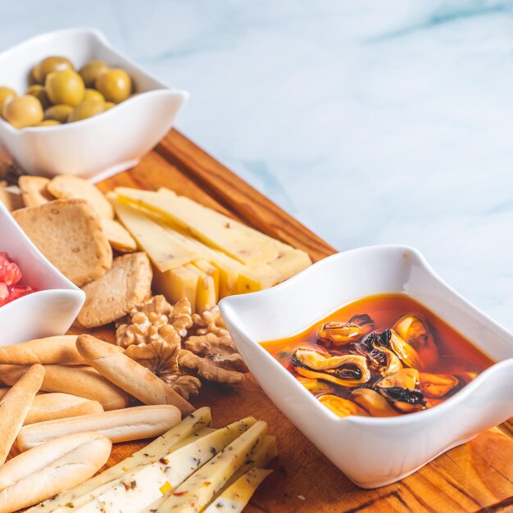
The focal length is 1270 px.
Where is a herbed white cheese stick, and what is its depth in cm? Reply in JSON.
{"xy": [129, 462], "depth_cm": 47.2}
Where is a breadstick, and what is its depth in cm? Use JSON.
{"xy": [105, 424], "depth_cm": 48.7}
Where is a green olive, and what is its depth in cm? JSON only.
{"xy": [51, 67], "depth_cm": 67.0}
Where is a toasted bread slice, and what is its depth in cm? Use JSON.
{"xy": [68, 238], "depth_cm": 58.0}
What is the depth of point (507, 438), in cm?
49.1
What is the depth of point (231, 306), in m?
0.49
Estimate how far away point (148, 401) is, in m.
0.50
